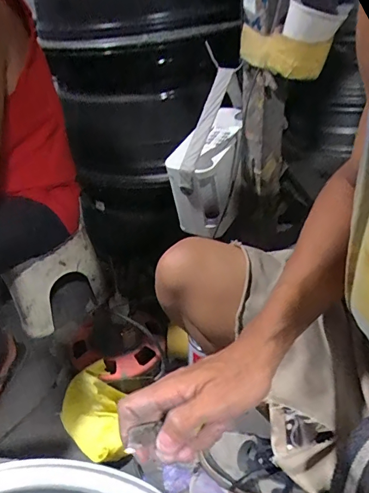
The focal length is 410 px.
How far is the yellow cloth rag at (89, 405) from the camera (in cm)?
77.0
